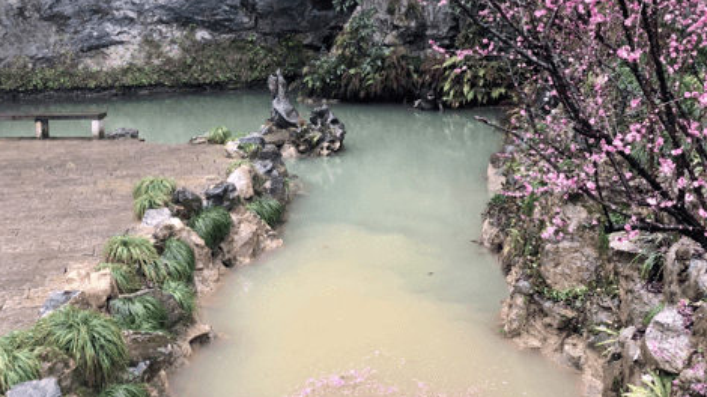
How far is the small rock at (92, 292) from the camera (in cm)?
510.9
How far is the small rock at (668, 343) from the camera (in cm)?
389.7
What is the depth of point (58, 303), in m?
4.75
